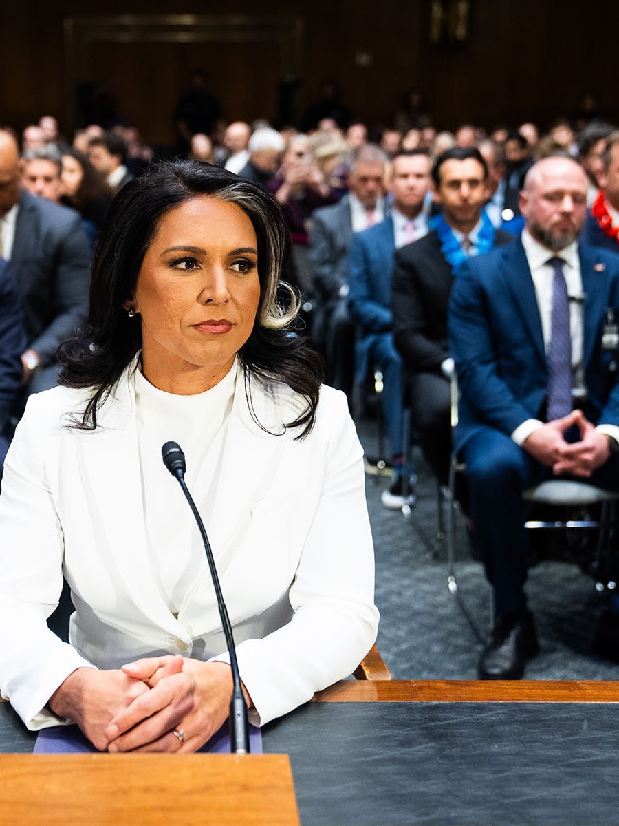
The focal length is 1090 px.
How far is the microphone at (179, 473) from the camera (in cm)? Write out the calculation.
Edges: (173, 441), (247, 754)
Physical size across the view ~ 38.2 cm
Apparent size = sqrt((247 - 173)**2 + (754 - 441)**2) = 322 px
Depth = focal length * physical size / apparent size = 1090 * 38.2 / 322 = 129.3 cm
